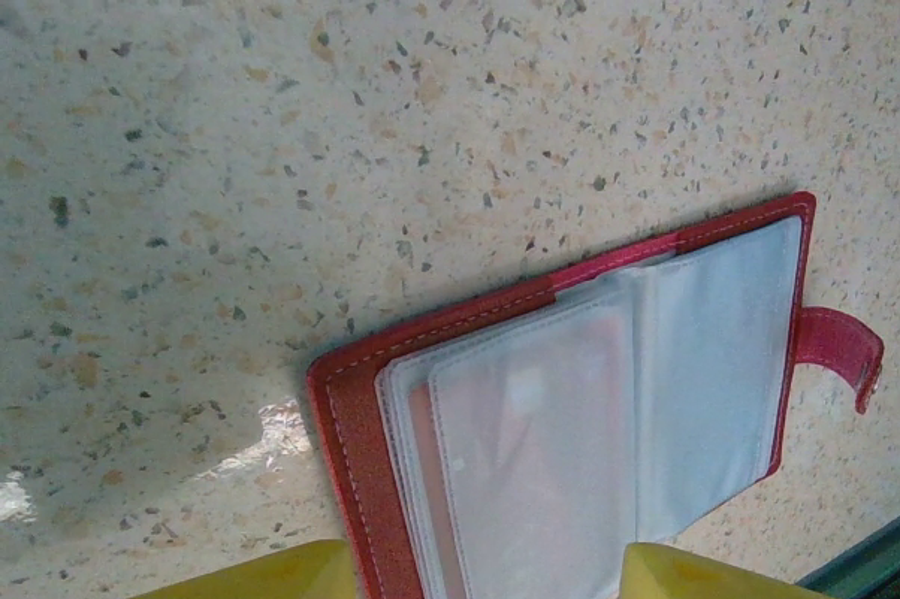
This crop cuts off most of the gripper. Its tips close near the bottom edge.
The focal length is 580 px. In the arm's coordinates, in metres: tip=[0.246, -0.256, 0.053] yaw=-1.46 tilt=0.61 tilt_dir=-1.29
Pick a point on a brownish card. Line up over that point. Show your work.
Brownish card: pixel (432, 498)
Spot straight below the gripper: (392, 473)
Gap right in the image ≈ 0.009 m
Gap up in the image ≈ -0.008 m
Image right, in the arm's axes = (cos(yaw), sin(yaw)) = (cos(-1.46), sin(-1.46)) = (0.111, -0.994)
Image up, in the arm's axes = (-sin(yaw), cos(yaw)) = (0.994, 0.111)
Move = gap right · image right + gap up · image up = 0.009 · (0.111, -0.994) + (-0.008) · (0.994, 0.111) = (-0.007, -0.010) m
Goal = tip + move = (0.246, -0.256) + (-0.007, -0.010) = (0.239, -0.266) m
Length of the move = √((-0.007)² + (-0.010)²) = 0.012 m
Lined up before moving (within 0.02 m)? 0.012 < 0.02, so yes
